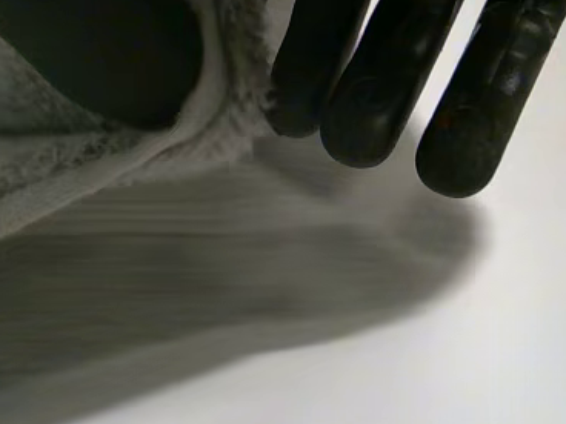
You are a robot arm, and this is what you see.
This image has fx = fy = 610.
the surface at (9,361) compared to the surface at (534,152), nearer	surface at (9,361)
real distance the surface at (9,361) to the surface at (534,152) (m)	0.397
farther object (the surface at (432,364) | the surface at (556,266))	surface at (556,266)
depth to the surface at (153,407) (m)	0.241
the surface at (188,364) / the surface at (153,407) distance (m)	0.022
